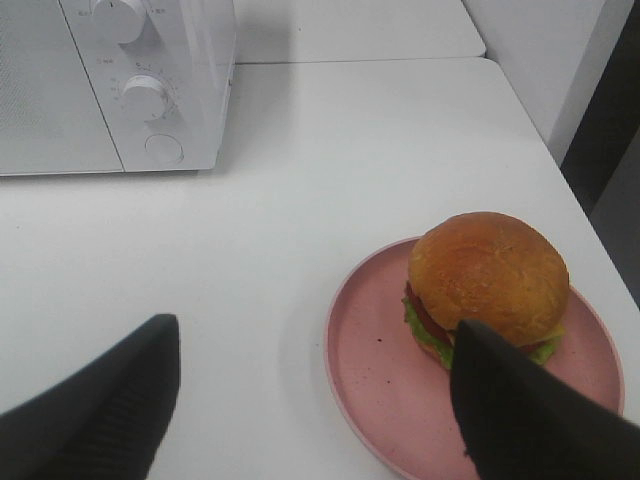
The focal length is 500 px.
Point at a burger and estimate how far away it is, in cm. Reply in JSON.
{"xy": [487, 275], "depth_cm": 30.4}
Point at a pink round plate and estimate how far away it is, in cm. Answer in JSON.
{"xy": [375, 365], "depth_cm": 36.7}
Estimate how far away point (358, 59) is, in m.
0.69
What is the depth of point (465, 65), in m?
0.67
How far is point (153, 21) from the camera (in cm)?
39.5
